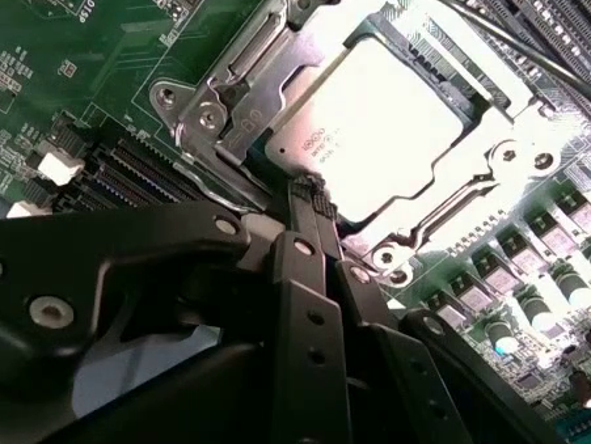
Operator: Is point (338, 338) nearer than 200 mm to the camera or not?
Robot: Yes
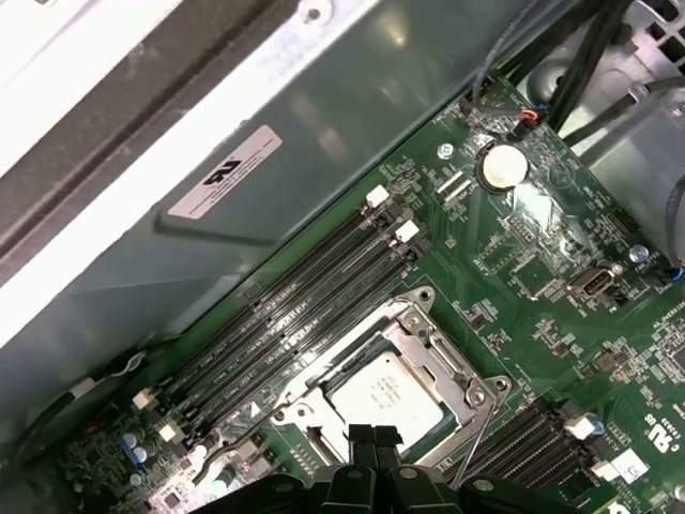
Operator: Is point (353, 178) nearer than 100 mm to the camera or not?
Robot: No
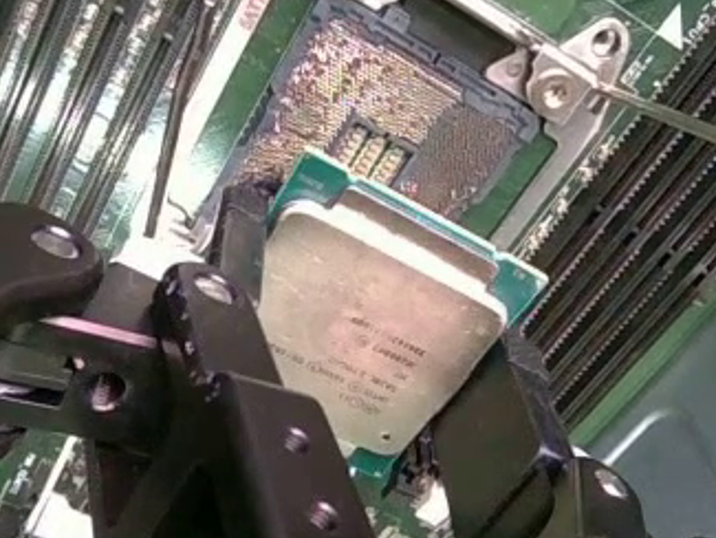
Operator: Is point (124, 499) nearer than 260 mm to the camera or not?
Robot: Yes
